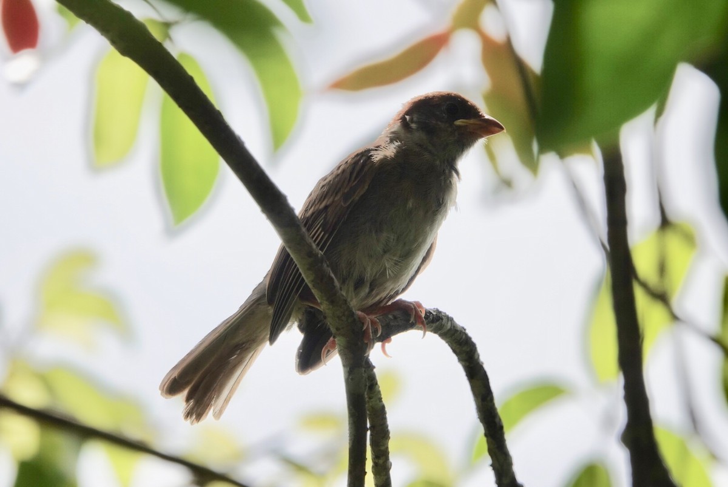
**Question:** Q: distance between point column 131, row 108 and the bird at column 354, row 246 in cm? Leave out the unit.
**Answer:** 12.0

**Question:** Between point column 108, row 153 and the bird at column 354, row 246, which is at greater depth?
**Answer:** bird at column 354, row 246

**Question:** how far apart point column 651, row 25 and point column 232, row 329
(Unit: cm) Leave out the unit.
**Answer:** 20.2

